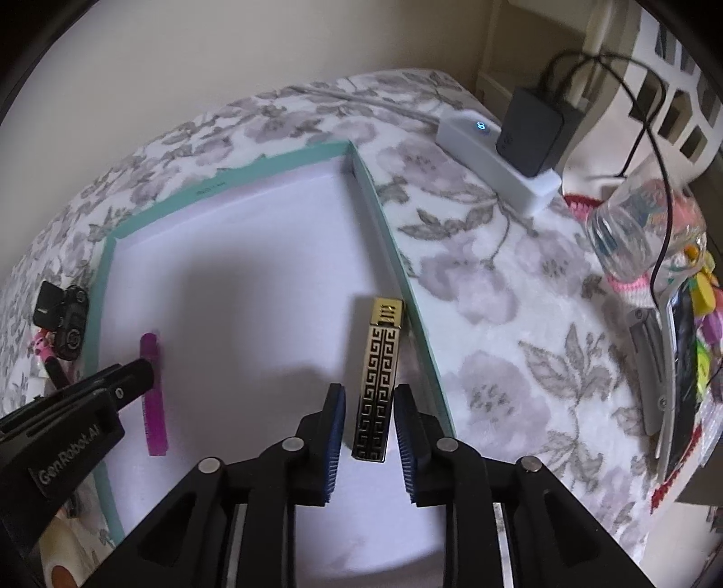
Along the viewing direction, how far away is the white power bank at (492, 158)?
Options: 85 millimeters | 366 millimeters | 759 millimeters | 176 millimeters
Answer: 176 millimeters
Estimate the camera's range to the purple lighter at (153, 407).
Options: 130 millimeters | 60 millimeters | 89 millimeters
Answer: 130 millimeters
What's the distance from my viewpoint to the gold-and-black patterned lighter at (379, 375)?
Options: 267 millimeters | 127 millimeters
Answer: 127 millimeters
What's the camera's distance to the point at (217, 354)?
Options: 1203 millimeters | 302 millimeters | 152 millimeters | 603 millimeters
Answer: 152 millimeters
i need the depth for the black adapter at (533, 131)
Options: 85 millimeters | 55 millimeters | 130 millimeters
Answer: 130 millimeters
